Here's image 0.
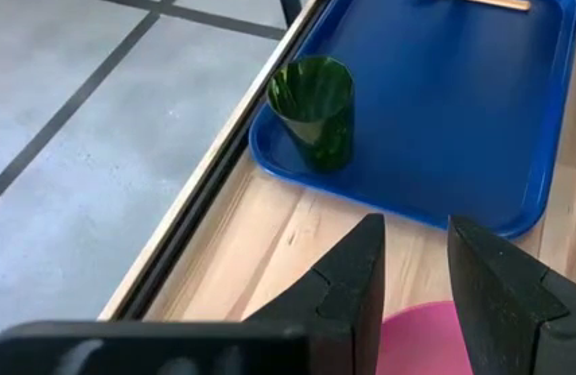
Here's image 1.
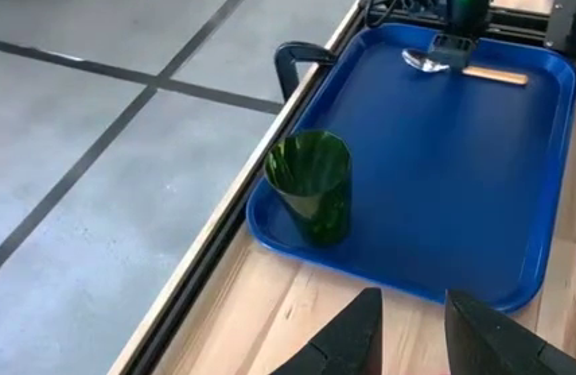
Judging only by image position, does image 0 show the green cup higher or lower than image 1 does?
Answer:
higher
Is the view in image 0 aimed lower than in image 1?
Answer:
yes
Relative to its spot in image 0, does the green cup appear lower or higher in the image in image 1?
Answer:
lower
